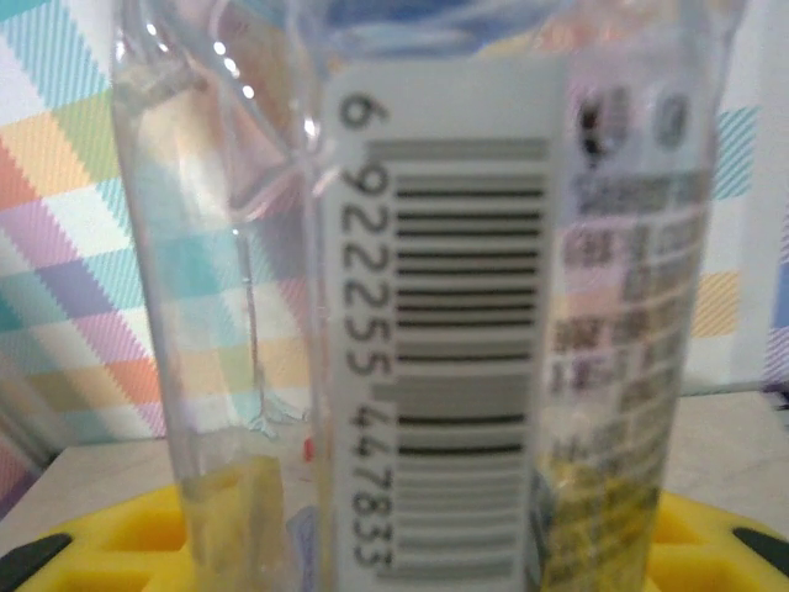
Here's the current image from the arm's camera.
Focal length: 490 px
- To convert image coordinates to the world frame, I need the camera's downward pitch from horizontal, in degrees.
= 30
